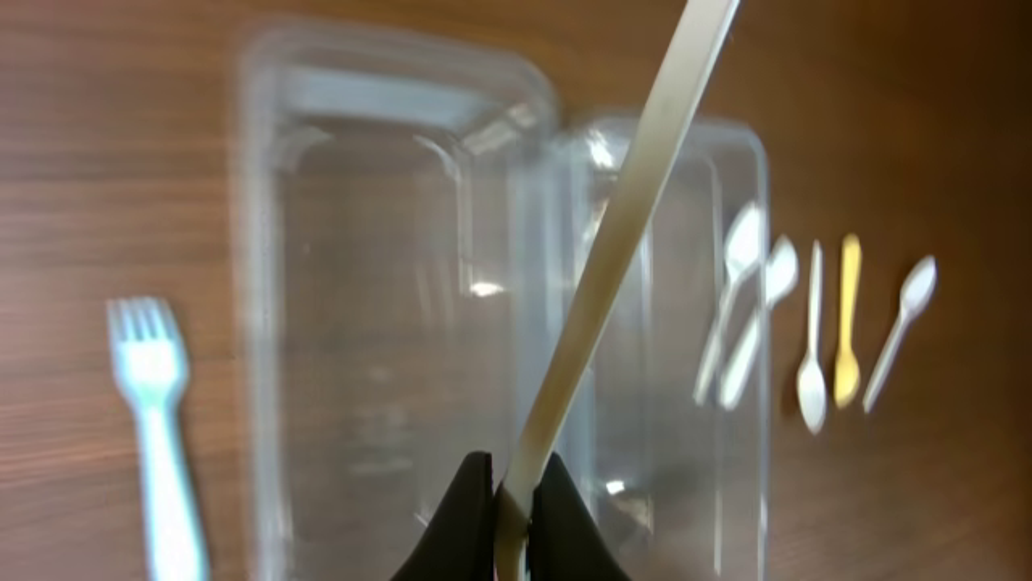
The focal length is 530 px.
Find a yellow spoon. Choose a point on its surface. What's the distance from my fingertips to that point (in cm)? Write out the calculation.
Where the fingertips would meet: at (511, 477), depth ≈ 9.5 cm
Yellow spoon: at (847, 370), depth ≈ 49.8 cm
Forward = object depth − fingertip depth = 49.8 − 9.5 = 40.3 cm
Right of the fingertips ≈ 31.7 cm
Down from the fingertips ≈ 4.1 cm
Straight-line distance = √(forward² + right² + down²) = √(40.3² + 31.7² + 4.1²) = 51.4 cm
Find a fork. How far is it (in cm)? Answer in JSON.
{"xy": [149, 352], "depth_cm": 26.3}
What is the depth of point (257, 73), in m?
0.278
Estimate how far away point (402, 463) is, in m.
0.322
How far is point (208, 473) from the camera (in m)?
0.277
